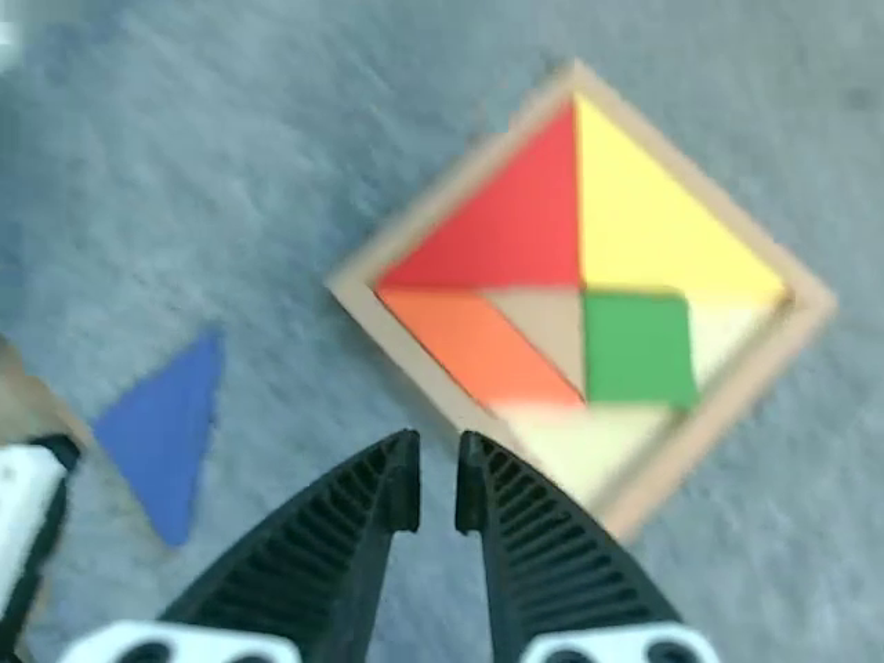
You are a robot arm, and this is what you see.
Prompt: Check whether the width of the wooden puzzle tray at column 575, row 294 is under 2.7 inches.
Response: No.

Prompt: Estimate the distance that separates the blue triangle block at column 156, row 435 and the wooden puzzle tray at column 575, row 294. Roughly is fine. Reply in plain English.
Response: I get 6 inches.

